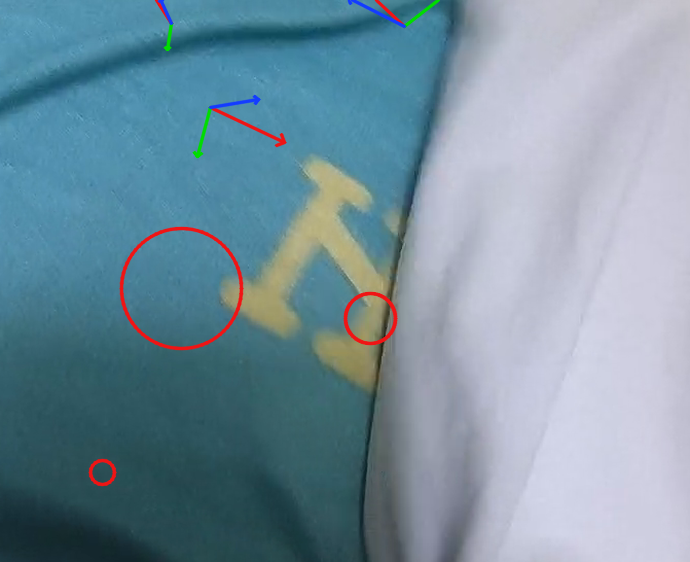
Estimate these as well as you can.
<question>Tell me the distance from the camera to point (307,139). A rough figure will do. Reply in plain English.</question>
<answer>Point (307,139) sits 179 mm from the camera.</answer>
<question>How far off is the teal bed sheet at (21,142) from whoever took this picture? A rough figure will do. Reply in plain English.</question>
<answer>The estimated depth of the teal bed sheet at (21,142) from the camera is 155 mm.</answer>
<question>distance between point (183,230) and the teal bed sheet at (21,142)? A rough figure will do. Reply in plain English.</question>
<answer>Measured point to point, point (183,230) and the teal bed sheet at (21,142) are 42 mm apart.</answer>
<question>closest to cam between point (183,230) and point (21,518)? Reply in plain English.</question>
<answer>Looking at point (183,230) and point (21,518), what sits nearer the lens is point (21,518).</answer>
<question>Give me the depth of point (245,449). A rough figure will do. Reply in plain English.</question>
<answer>From the lens, point (245,449) is about 154 mm away.</answer>
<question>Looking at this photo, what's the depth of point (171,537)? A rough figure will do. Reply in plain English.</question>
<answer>Measured from the camera, point (171,537) is 144 mm away.</answer>
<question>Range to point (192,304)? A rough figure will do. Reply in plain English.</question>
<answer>From the viewpoint of this photo, point (192,304) is 158 mm away.</answer>
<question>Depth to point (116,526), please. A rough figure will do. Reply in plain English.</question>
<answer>The photo places point (116,526) at a depth of 140 mm.</answer>
